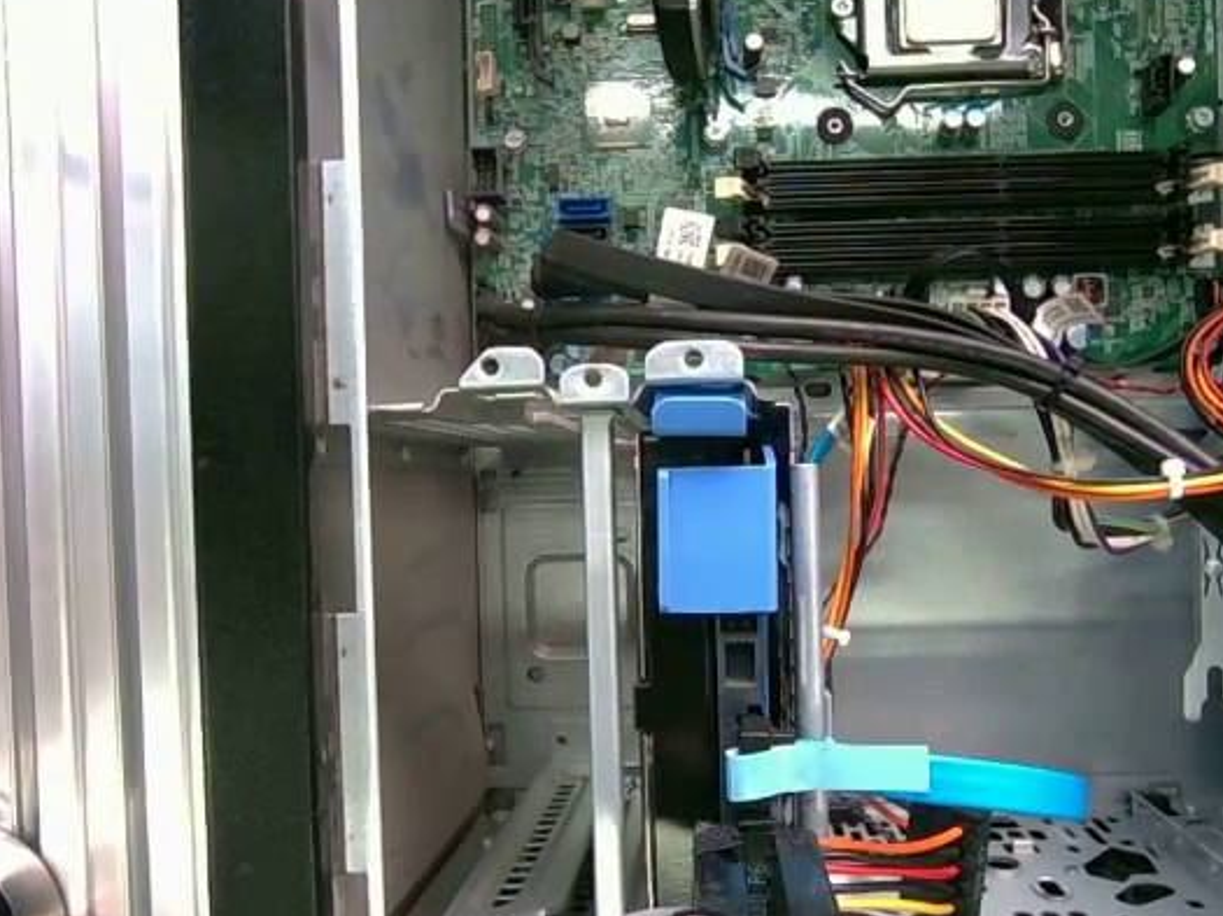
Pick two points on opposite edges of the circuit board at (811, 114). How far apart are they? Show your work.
True size ~ 24.2 cm
Endpoints: (474, 114), (1217, 114)
Size in pixels = 1217 - 474 = 743 px
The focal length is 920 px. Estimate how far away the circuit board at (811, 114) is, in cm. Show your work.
Distance from the camera = focal length * true size / size in pixels = 920 * 24.2 / 743 = 30.0 cm
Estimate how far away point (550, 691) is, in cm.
31.8
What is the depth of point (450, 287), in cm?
28.4
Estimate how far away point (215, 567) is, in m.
0.148
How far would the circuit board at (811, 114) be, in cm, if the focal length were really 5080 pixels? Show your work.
Distance from the camera = focal length * true size / size in pixels = 5080 * 24.2 / 743 = 165.5 cm
